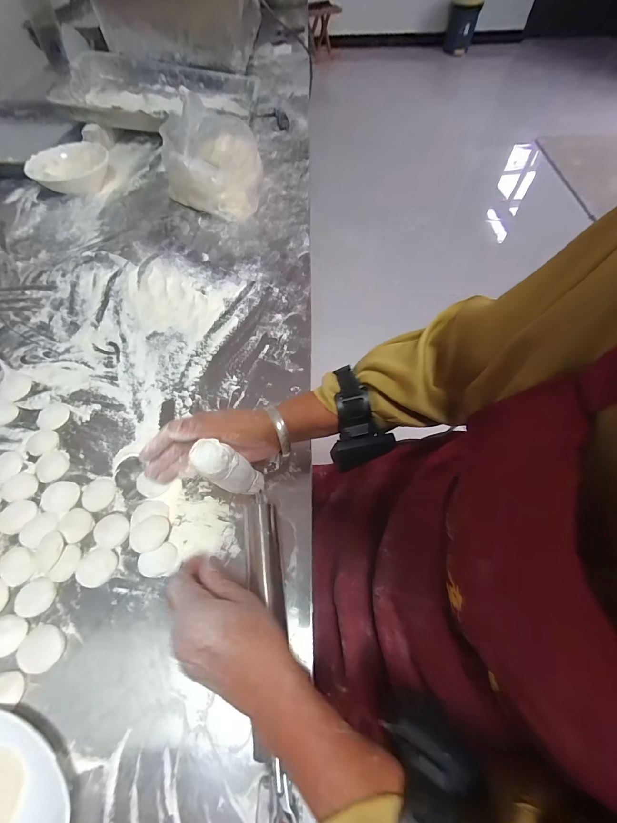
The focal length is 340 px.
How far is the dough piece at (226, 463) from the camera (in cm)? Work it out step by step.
Edge pixels: (191, 447), (261, 490)
Actual size ≈ 8.0 cm
Apparent size = √((261 - 191)² + (490 - 447)²) = 82 px
Depth = focal length · actual size / apparent size = 340 · 8.0 / 82 = 33.2 cm
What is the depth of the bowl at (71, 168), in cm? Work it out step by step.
Edge pixels: (24, 164), (107, 171)
Actual size ≈ 18.7 cm
Apparent size = √((107 - 24)² + (171 - 164)²) = 83 px
Depth = focal length · actual size / apparent size = 340 · 18.7 / 83 = 76.6 cm
